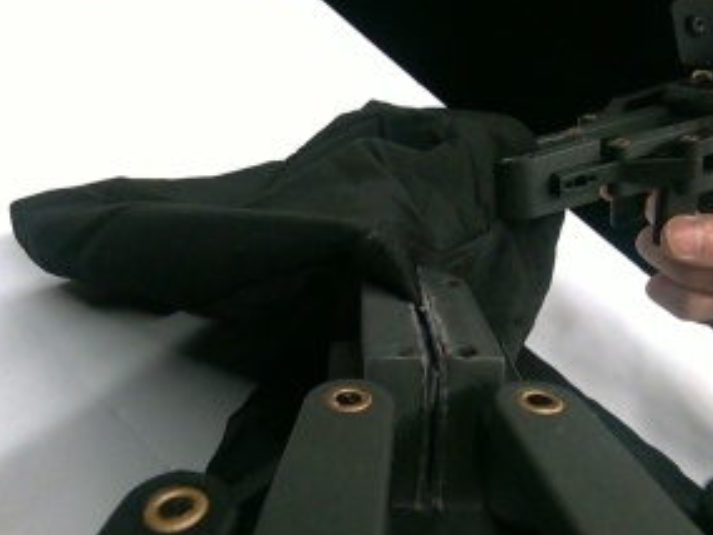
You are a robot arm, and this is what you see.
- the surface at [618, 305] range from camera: 373 mm.
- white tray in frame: No.
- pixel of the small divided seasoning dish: No small divided seasoning dish in this image.
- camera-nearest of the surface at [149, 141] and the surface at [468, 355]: The surface at [468, 355].
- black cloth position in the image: [332, 229]
